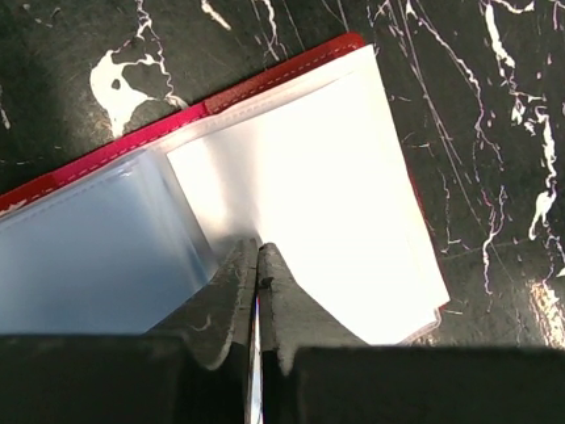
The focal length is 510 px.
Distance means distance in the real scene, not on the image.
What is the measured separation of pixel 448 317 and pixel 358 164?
0.075 metres

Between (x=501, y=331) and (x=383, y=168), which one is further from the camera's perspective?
(x=501, y=331)

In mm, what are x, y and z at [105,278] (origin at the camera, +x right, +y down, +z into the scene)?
(-48, 18, 138)

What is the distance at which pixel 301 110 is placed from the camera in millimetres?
155

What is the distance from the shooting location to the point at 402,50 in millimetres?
172

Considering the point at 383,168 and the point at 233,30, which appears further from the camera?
the point at 383,168

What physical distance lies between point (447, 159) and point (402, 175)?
22 millimetres

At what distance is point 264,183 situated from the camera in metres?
0.153

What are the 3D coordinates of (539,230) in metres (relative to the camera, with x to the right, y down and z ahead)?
(0.106, 0.007, 0.215)

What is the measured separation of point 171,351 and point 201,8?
12.6 centimetres

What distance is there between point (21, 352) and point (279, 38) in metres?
0.134

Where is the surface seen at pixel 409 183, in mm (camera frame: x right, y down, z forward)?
(44, -10, 179)

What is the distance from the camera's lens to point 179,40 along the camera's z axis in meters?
0.138

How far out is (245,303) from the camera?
9.7 centimetres

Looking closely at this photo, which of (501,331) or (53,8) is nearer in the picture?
(53,8)

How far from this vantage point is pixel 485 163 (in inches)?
7.72

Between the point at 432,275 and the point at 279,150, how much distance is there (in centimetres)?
7.9

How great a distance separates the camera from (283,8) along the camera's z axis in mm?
151

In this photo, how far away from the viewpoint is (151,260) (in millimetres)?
143

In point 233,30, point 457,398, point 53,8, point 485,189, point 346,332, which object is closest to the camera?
point 457,398

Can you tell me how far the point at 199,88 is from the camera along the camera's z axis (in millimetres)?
143

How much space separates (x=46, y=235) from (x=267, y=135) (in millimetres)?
67

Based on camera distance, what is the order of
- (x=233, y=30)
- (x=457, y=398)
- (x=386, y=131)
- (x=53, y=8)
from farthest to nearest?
(x=386, y=131) > (x=233, y=30) > (x=53, y=8) > (x=457, y=398)
